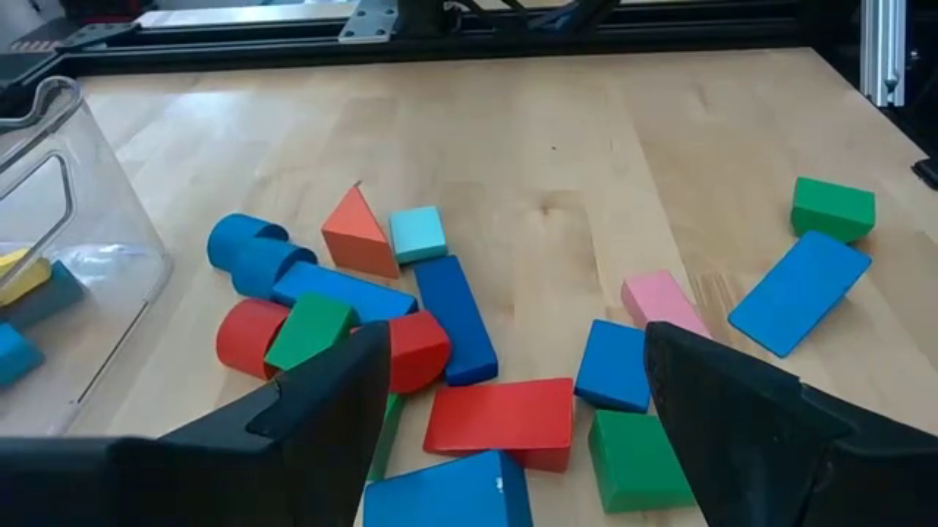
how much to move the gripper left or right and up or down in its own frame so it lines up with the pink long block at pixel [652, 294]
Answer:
In the end effector's frame, pointing the fingers straight at the pink long block at pixel [652, 294] calls for a shift of 7.8 cm right and 3.6 cm down.
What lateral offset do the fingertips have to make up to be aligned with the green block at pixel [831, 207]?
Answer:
Around 18.4 cm right.
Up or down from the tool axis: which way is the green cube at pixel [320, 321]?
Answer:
In gripper coordinates, the vertical direction toward the green cube at pixel [320, 321] is down.
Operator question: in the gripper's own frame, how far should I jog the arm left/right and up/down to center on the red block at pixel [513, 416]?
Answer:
The sideways and vertical offset from the gripper's axis to the red block at pixel [513, 416] is 0.6 cm right and 6.4 cm down.
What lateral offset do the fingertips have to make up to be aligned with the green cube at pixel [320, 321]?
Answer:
Around 8.2 cm left.
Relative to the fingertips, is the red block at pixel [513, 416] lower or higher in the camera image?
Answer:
The red block at pixel [513, 416] is lower in the camera image.
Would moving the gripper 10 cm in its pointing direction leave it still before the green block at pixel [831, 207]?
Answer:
yes
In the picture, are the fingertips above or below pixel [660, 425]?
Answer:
In the picture, the fingertips are above pixel [660, 425].
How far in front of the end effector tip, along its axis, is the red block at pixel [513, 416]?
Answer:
The red block at pixel [513, 416] is 6.1 cm ahead.
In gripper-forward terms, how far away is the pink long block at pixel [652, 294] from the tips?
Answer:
11.8 cm forward.
